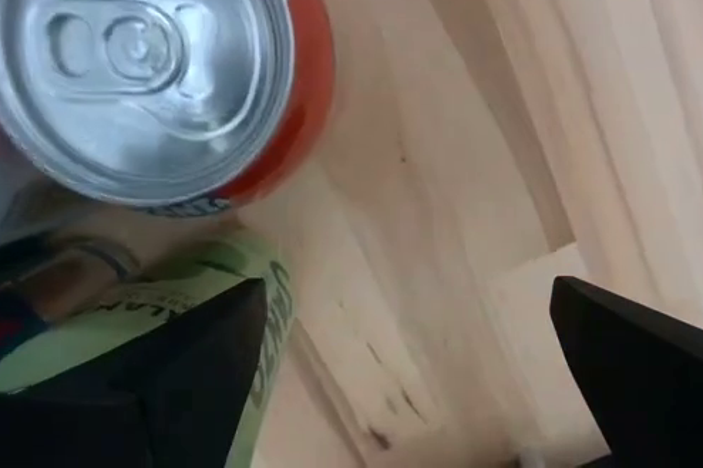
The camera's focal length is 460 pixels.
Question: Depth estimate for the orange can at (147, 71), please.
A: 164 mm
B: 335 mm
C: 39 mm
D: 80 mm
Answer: D: 80 mm

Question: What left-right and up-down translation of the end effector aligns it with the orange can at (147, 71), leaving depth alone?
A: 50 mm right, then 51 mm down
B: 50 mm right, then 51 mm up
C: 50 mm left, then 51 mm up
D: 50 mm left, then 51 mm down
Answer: C: 50 mm left, then 51 mm up

